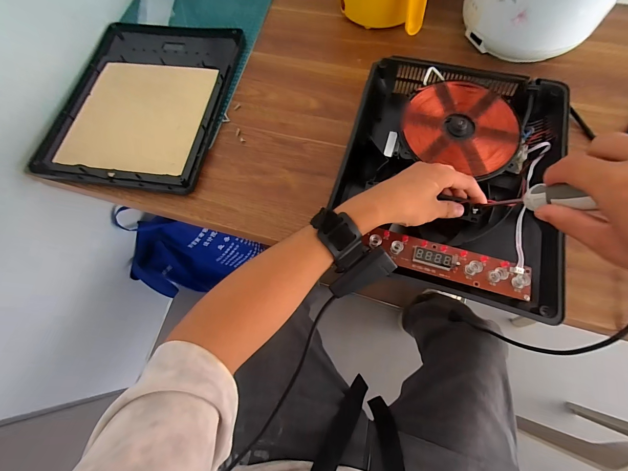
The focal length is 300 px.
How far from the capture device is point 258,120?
0.49m

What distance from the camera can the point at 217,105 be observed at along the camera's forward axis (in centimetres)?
50.6

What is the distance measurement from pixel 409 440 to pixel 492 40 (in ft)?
2.18

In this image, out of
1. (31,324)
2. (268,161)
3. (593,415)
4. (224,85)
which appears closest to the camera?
(268,161)

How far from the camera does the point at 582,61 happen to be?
49.8 cm

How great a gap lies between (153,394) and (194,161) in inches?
13.48

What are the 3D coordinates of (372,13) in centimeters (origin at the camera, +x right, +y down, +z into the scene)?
(10.4, -39.8, 52.8)

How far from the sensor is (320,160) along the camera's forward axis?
0.46 meters

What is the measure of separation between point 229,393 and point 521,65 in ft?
2.16

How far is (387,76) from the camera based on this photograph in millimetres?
472

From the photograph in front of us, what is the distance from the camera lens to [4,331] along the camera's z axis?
0.57 metres

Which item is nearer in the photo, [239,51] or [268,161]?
[268,161]

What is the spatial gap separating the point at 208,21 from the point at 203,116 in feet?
0.84

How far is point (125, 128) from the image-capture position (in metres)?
0.47

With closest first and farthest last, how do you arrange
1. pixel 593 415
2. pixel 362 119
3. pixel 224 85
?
pixel 362 119
pixel 224 85
pixel 593 415

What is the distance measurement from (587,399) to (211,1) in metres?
1.44

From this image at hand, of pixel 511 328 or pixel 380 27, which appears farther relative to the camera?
pixel 511 328

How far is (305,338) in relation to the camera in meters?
0.56

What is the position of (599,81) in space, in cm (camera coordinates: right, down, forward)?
(46.5, -25.1, 48.2)

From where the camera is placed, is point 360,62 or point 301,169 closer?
point 301,169

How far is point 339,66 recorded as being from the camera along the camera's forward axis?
528 mm

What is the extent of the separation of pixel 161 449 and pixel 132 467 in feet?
0.06

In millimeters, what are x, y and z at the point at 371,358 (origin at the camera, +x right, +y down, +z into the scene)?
(187, 400, 963)
